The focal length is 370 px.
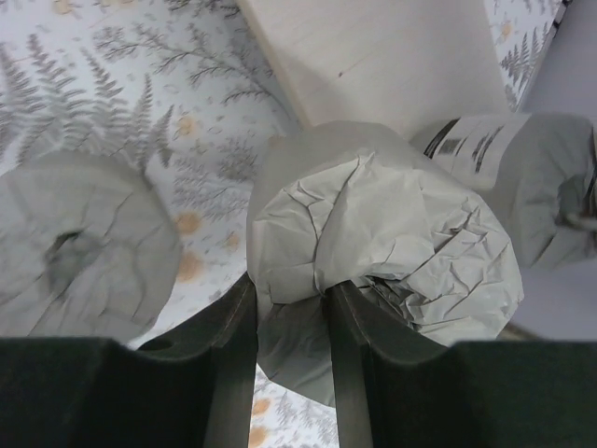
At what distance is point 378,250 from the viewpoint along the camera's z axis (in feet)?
0.40

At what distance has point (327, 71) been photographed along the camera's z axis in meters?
0.27

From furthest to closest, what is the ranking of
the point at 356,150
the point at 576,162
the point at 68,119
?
the point at 68,119 → the point at 576,162 → the point at 356,150

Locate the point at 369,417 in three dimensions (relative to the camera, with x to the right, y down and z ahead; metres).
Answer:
(0.012, 0.032, 0.061)

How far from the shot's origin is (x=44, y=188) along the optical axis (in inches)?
6.82

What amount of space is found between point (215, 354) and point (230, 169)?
0.27 m

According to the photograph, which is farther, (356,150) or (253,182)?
(253,182)

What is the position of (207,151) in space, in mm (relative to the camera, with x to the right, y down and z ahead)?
(-77, -64, 309)

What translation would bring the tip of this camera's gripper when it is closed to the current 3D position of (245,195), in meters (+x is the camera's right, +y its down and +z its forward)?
(-0.047, -0.049, 0.183)

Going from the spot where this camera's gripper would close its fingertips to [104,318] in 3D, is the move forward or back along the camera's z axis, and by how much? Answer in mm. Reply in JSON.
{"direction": "forward", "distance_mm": 47}

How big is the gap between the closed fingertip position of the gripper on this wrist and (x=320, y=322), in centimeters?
2.3

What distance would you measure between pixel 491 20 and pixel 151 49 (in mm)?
366

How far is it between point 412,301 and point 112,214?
6.00 inches

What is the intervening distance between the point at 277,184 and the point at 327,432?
42.5 cm

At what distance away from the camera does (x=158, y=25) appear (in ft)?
0.89

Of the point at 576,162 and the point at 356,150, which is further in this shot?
the point at 576,162

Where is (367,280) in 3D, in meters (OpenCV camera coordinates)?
(0.026, 0.020, 0.137)

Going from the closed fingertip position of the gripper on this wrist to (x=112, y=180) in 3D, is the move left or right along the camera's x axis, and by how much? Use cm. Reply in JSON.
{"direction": "left", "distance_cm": 9.4}

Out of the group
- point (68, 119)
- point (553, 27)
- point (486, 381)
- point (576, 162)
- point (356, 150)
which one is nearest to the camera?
point (486, 381)

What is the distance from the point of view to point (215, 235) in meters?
0.33

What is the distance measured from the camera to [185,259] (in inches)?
12.67

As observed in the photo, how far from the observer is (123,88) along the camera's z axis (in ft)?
0.89

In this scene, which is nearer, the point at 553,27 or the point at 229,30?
the point at 229,30

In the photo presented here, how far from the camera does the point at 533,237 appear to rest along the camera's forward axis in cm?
23.2

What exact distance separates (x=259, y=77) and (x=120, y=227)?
0.609 ft

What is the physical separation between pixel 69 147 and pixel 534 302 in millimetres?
500

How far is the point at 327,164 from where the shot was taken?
122 mm
